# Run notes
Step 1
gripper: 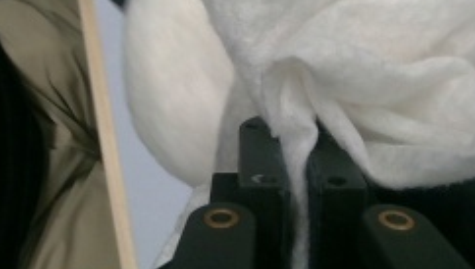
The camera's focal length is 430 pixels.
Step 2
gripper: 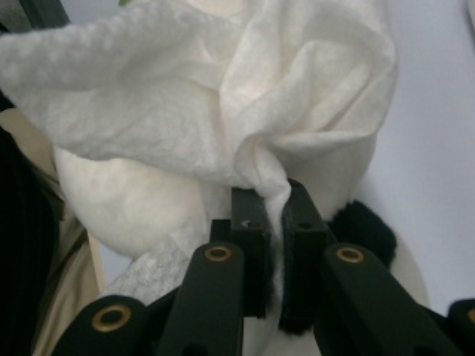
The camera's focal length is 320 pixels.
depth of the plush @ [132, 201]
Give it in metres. 0.12 m
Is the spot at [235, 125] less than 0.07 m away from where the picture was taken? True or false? False
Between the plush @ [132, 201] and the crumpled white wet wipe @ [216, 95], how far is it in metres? 0.05 m
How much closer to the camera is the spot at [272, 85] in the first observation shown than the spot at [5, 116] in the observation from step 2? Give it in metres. 0.29 m
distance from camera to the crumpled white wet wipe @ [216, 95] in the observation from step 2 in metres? 0.11 m
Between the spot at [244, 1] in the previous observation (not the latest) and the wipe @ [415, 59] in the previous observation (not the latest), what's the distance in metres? 0.04 m
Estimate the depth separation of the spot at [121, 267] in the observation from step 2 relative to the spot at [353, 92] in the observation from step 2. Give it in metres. 0.14 m
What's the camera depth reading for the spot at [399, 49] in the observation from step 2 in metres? 0.28 m
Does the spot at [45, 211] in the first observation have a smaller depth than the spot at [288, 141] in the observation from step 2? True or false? False
